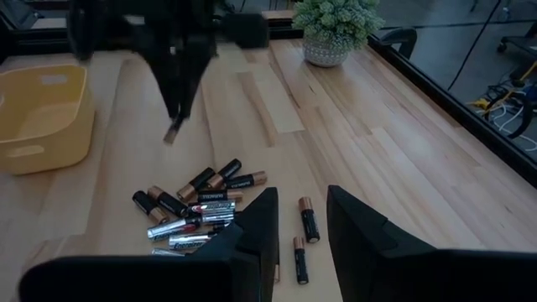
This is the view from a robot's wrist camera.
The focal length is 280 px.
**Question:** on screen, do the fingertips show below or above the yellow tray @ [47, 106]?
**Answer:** Below

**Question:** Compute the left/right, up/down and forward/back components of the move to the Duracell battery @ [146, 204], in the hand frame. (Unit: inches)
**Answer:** Left 5.5 inches, down 3.7 inches, forward 5.9 inches

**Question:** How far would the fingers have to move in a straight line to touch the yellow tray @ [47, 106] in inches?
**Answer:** 17.5 inches

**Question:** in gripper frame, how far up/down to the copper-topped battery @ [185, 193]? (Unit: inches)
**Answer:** Down 3.6 inches

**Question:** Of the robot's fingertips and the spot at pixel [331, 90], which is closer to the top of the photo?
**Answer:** The spot at pixel [331, 90]

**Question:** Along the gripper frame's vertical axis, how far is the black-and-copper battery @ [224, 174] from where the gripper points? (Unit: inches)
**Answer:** Down 3.2 inches

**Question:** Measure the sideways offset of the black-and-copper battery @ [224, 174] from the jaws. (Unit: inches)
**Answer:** Left 2.6 inches

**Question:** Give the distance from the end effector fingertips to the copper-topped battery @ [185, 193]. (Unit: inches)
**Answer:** 8.6 inches

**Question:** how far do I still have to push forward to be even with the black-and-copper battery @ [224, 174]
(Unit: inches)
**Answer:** 7.6 inches

